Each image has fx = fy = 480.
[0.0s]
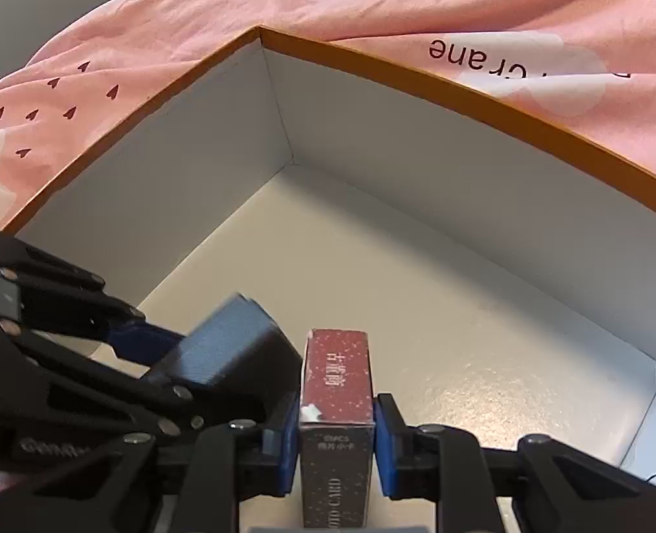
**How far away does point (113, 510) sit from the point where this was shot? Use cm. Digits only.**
6.0

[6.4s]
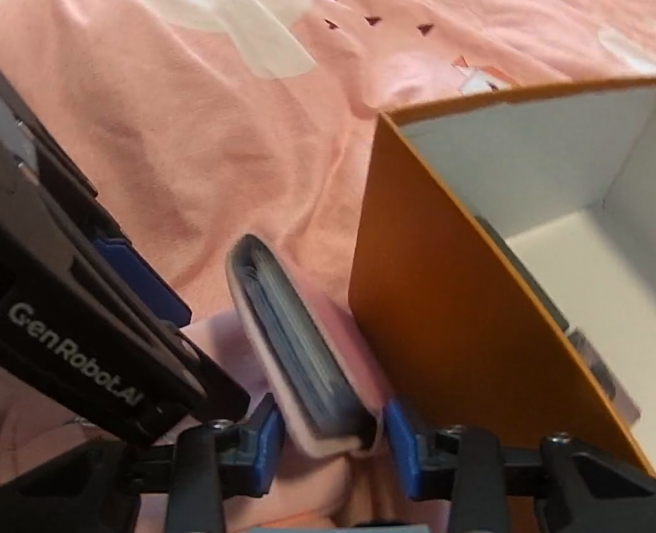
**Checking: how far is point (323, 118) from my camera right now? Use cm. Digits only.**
27.0

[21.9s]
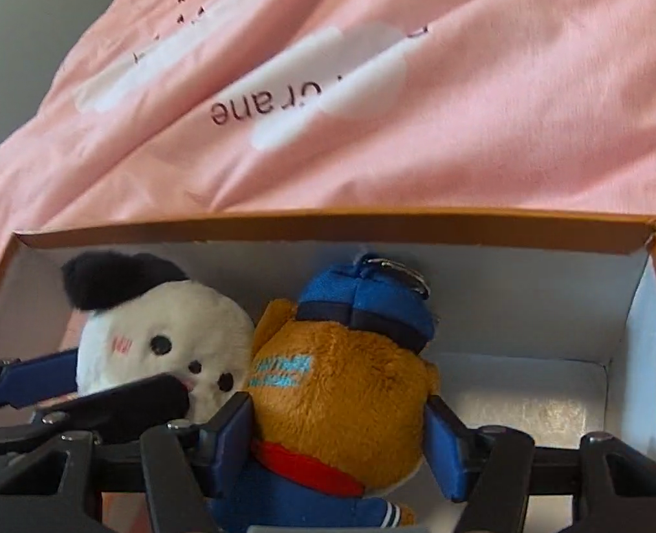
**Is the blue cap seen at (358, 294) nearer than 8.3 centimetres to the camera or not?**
no

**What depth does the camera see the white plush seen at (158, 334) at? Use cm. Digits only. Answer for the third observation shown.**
15.9

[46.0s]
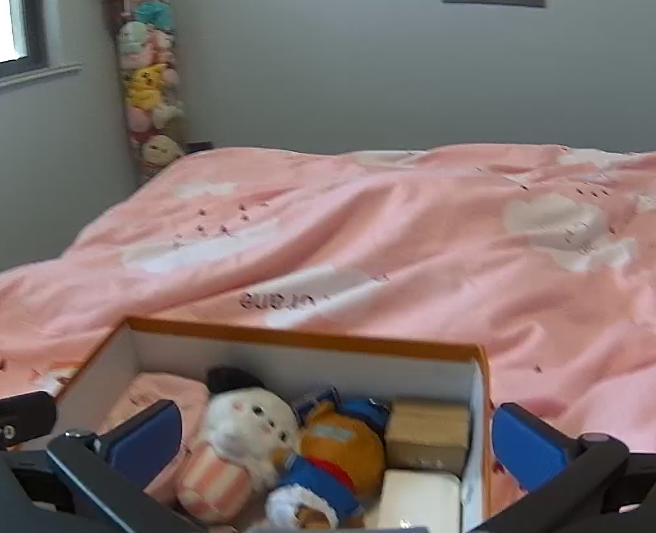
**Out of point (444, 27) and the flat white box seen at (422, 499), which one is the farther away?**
point (444, 27)

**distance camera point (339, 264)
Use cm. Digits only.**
55.0

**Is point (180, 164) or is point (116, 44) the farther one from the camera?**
point (116, 44)

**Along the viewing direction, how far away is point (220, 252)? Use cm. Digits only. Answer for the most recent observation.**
58.7

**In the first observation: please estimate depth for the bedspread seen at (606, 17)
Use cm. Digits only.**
31.9

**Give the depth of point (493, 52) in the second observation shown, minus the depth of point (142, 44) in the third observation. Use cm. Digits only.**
-17.8

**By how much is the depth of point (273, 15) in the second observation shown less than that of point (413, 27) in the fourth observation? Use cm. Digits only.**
146.6

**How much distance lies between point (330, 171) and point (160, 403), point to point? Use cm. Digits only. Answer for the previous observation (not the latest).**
18.5

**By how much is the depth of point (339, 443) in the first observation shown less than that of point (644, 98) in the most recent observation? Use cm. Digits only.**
148.8

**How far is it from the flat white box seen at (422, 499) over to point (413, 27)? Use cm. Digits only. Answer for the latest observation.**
183.5

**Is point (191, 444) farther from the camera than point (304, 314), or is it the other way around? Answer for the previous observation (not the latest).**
point (304, 314)

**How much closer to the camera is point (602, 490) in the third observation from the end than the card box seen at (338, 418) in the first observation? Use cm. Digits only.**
4.3

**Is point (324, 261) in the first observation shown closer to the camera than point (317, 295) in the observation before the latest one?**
no

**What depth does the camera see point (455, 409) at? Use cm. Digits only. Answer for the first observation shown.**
23.4

